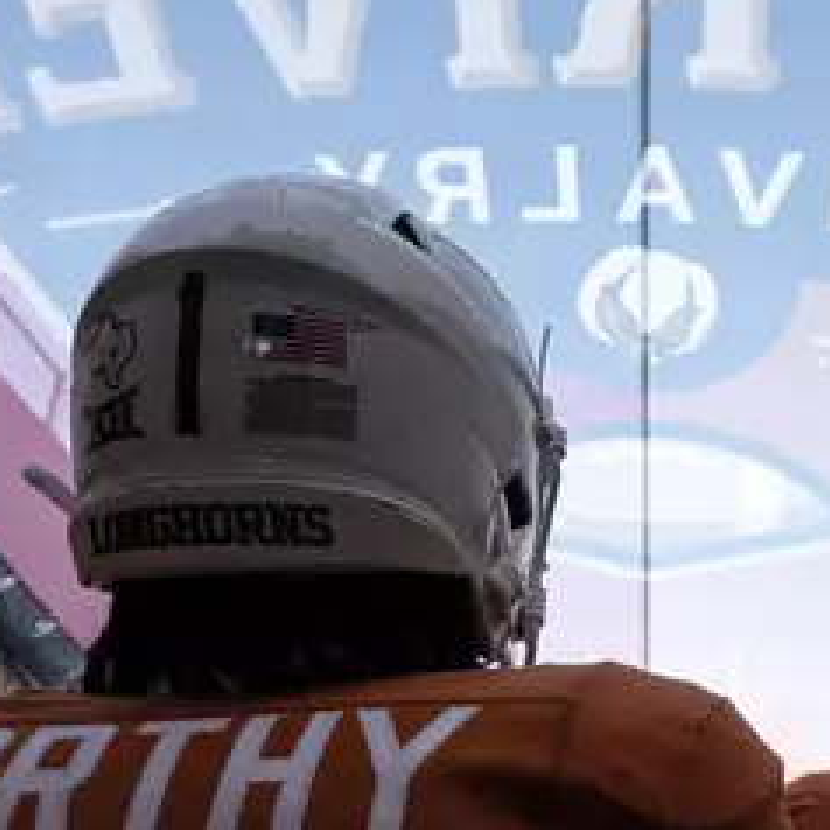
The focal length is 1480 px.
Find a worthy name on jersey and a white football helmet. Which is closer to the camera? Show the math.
Worthy name on jersey: at (54, 793), depth ~ 65.4 cm
White football helmet: at (309, 400), depth ~ 80.6 cm
Depths: 65.4 < 80.6
Closer to the camera: worthy name on jersey
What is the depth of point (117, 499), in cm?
79.7
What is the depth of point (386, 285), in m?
0.856
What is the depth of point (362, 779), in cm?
64.6
